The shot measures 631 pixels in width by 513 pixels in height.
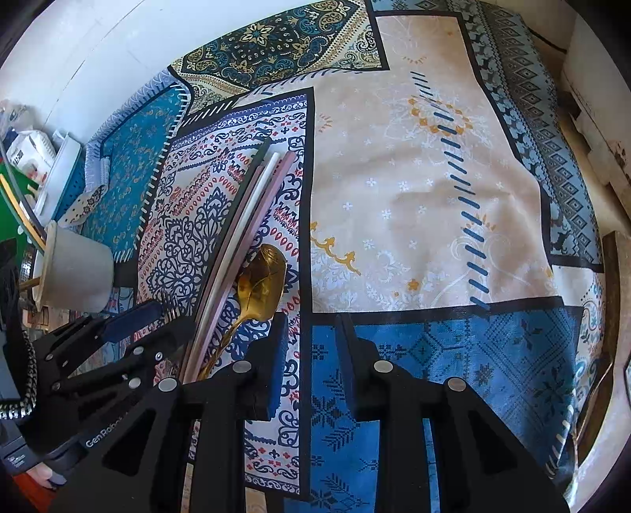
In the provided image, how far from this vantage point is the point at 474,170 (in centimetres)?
12.7

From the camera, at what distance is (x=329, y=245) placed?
14.3 cm

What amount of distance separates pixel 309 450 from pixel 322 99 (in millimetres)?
265

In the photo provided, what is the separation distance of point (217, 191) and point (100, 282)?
0.169 metres

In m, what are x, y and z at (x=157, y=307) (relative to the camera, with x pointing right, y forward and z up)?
(-0.122, 0.167, -0.038)

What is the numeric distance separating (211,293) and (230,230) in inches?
1.81

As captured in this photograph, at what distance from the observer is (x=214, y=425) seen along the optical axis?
51 millimetres

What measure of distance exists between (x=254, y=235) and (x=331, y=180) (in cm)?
6.2

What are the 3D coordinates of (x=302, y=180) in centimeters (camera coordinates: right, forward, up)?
(-0.4, 16.1, 5.5)

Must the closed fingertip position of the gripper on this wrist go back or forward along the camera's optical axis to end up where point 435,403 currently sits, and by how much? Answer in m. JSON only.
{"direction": "back", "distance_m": 0.068}

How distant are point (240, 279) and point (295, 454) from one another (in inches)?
4.75

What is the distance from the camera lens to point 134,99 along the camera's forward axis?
22.2cm

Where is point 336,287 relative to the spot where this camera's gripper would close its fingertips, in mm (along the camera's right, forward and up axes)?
(15, 8, 21)

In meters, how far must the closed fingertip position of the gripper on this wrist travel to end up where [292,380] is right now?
0.037

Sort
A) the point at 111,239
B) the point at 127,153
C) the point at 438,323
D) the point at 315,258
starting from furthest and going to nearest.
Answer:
the point at 127,153 → the point at 111,239 → the point at 315,258 → the point at 438,323

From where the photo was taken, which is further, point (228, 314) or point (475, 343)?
point (228, 314)

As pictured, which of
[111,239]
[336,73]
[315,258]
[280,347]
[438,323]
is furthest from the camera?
[111,239]

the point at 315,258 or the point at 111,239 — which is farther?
the point at 111,239

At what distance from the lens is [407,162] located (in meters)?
0.143

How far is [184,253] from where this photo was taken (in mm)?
180

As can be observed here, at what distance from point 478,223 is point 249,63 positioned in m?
0.284

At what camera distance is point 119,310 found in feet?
0.632

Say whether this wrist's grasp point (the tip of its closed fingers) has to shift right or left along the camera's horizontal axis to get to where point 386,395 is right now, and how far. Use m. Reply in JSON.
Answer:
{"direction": "right", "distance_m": 0.024}

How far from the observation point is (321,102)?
0.177 meters

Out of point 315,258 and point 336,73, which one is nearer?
point 315,258

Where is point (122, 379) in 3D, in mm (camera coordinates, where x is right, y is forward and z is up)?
(-93, 84, -59)

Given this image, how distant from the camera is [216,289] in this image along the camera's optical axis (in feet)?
0.512
